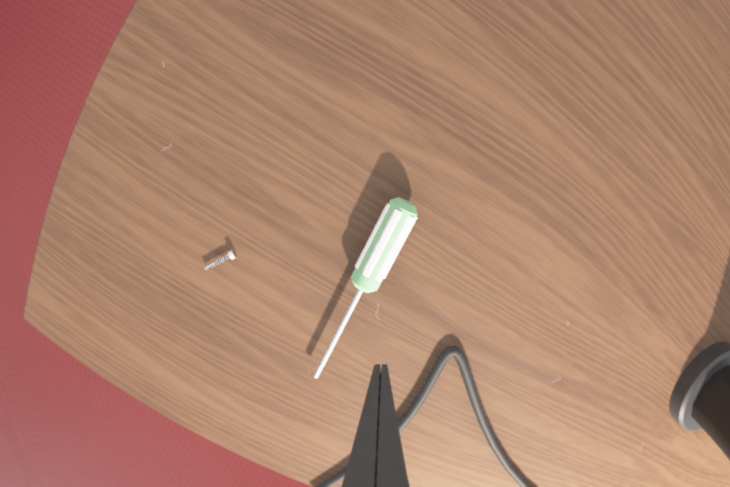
[INFO] offset from gripper axis to the screwdriver (cm): 0.5 to the left, 0.0 up
[INFO] point (715,144) above/below tool axis (wrist cam) (cm): 6.1 up
[INFO] required vertical gripper shift to point (415,120), wrist frame (cm): 6.5 up
[INFO] left or right from the fingertips to the bolt: left
[INFO] end effector tip to point (479,296) distance (cm): 11.8
[INFO] forward reach from the fingertips to the screwdriver (cm): 8.1
[INFO] the bolt along-axis offset from the jaw tips (cm): 8.4
